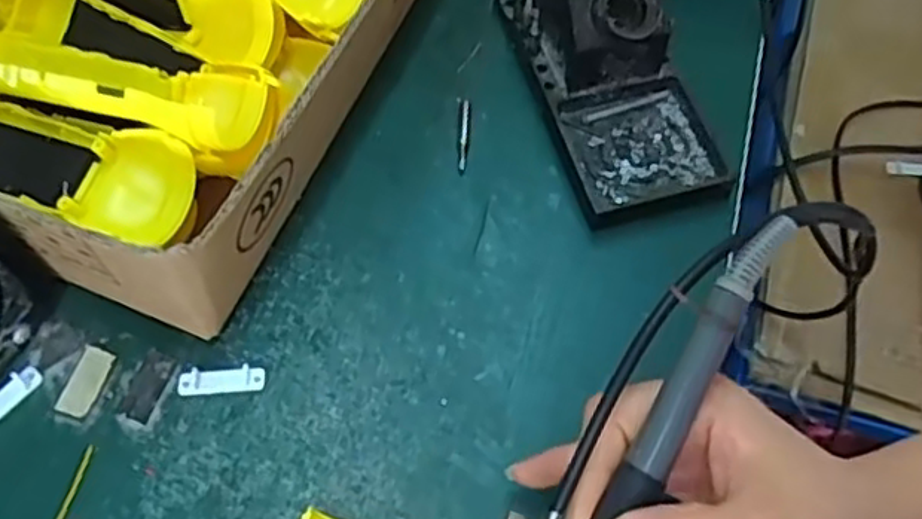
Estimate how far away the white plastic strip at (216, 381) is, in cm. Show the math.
Edge pixels: (176, 384), (266, 377)
Real span ≈ 3.9 cm
Span in pixels = √((266 - 176)² + (384 - 377)²) = 90 px
Focal length ≈ 880 px
Distance = focal length · real span / span in pixels = 880 · 3.9 / 90 = 38.1 cm
